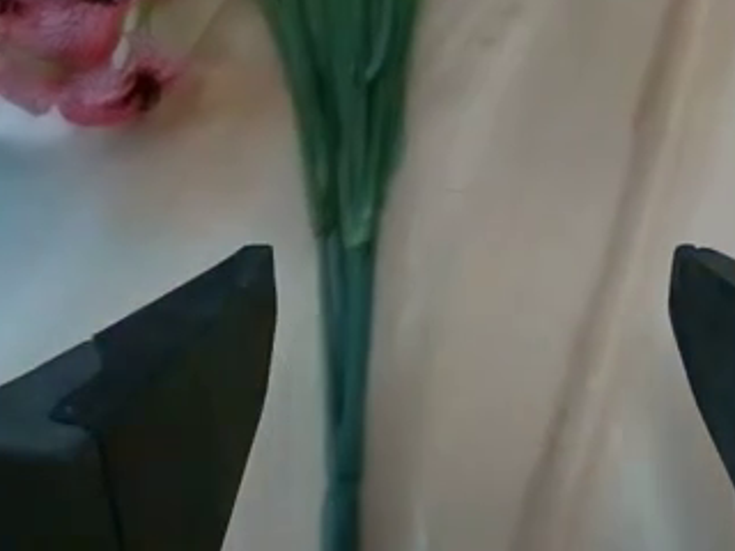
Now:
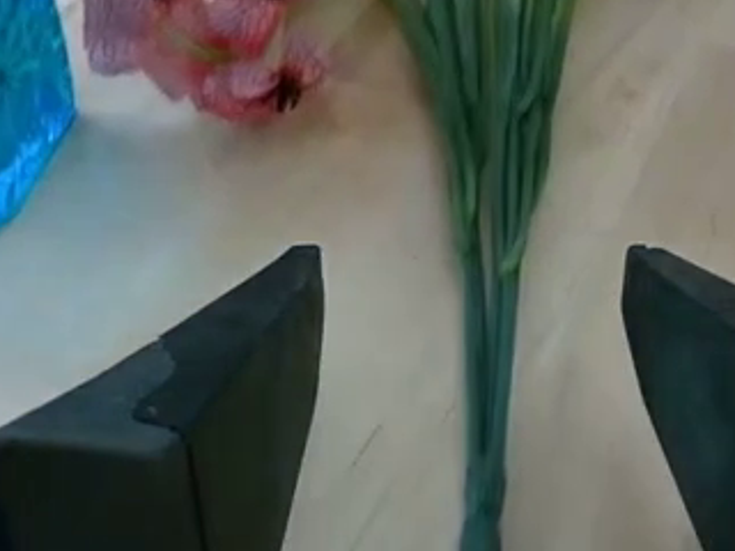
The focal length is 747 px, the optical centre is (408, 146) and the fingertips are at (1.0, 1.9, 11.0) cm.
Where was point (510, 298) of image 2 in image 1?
[362, 269]
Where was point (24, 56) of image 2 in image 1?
out of view
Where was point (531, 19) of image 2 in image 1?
out of view
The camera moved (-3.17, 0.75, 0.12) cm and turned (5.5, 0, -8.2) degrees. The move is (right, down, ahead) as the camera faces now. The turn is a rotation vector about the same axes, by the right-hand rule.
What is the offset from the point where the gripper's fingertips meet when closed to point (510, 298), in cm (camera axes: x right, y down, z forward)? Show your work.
In image 1: (362, 269)
Lens distortion: small
Without the rotation = (362, 269) rotated by (-5.5, 0, 8.2) degrees = (338, 336)
Disparity in x = 338 - 510 = -172 px
Pixels from centre = 338 - 408 = -70 px
Depth = (focal length * move right - pixels from centre * move ahead) / disparity = (747 * (-3.17) - (-70) * 0.12) / (-172) = (-2367.99 - (-8.4)) / (-172) = -2359.59 / (-172) = 13.7 cm
Right of the camera = (x - centre x) * depth / focal length = (510 - 408) * 13.7 / 747 = 1.9 cm
Down from the camera = (y - centre y) * depth / focal length = (298 - 146) * 13.7 / 747 = 2.8 cm
From the fingertips = (right, down, depth) - fingertips = (1.9, 2.8, 13.7) - (1.0, 1.9, 11.0) = (0.9, 0.9, 2.7) cm
Between the fingers? no
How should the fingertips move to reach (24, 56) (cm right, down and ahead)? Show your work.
In image 1: out of view, so can't triangulate
Depth by eye ~ 17.1 cm
Right of the camera = (x - centre x) * depth / focal length = (24 - 408) * 17.1 / 747 = -8.8 cm
Down from the camera = (y - centre y) * depth / focal length = (56 - 146) * 17.1 / 747 = -2.1 cm
From the fingertips = (right, down, depth) - fingertips = (-8.8, -2.1, 17.1) - (1.0, 1.9, 11.0) = (-9.8, -4.0, 6.1) cm
Between the fingers? no
